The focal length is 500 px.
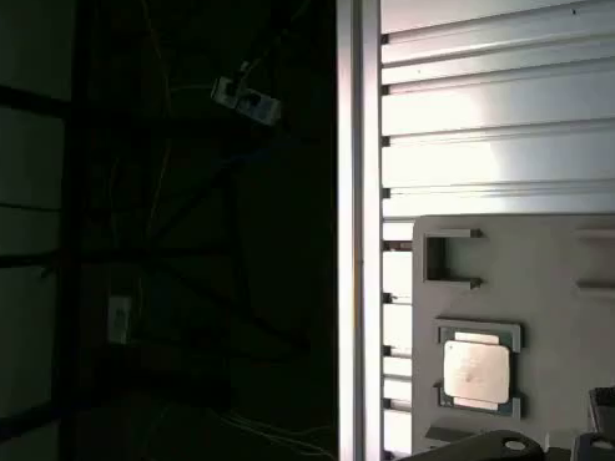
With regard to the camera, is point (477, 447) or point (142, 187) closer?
point (477, 447)

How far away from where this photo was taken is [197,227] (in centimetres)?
137.5

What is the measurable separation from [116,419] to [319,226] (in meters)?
0.880

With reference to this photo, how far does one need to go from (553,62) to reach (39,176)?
4.999ft

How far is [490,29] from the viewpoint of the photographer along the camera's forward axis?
29.8cm

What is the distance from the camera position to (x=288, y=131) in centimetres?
124.7

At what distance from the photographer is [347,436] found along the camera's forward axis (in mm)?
316

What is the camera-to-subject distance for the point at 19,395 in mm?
1463

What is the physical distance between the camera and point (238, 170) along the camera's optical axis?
1.312 m

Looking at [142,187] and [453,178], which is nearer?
[453,178]

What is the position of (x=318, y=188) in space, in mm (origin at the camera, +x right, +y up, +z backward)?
(28, 103, -1217)

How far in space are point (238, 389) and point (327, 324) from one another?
32.0cm

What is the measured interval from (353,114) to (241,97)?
1.042 metres

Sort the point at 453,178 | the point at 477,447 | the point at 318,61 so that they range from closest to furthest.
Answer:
the point at 477,447 < the point at 453,178 < the point at 318,61

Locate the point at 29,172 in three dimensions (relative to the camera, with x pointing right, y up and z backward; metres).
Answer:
(-0.804, 0.169, -1.452)

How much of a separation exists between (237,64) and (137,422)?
106.6 centimetres

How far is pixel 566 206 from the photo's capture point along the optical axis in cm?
28.3

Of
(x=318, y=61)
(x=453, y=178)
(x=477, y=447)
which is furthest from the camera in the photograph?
(x=318, y=61)

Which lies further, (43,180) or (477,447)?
(43,180)

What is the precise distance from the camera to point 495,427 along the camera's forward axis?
0.931 ft

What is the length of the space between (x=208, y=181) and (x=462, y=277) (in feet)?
3.681

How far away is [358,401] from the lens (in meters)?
0.315

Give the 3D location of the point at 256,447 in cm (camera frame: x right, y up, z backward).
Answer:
(-13.3, -56.8, -130.7)
